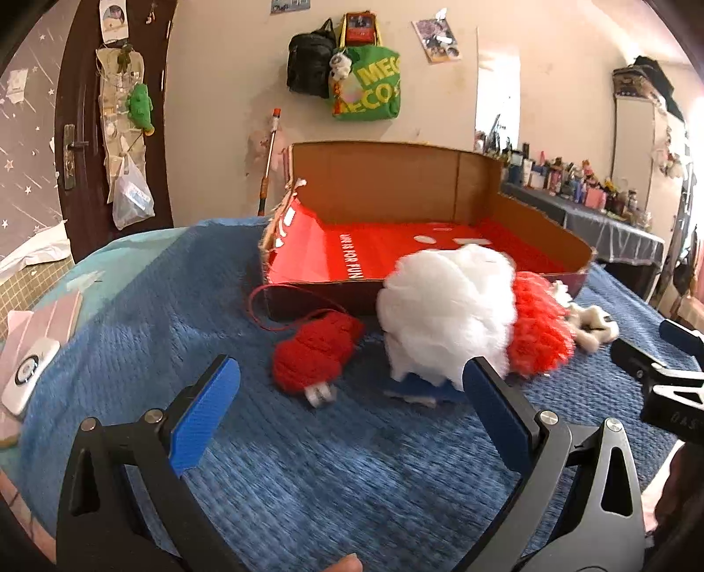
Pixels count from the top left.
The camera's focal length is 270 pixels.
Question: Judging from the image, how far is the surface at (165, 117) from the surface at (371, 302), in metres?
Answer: Straight-line distance, the surface at (165, 117) to the surface at (371, 302): 1.651m.

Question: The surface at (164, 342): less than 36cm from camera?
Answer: yes

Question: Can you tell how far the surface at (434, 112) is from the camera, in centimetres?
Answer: In this image, the depth of the surface at (434, 112) is roughly 113.9cm.

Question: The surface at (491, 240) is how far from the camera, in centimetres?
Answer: Measured from the camera, the surface at (491, 240) is 40.6cm away.

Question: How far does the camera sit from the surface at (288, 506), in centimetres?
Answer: From where the picture was taken, the surface at (288, 506) is about 9.2cm away.

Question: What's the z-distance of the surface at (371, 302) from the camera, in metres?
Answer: From the lens, the surface at (371, 302) is about 0.215m away.

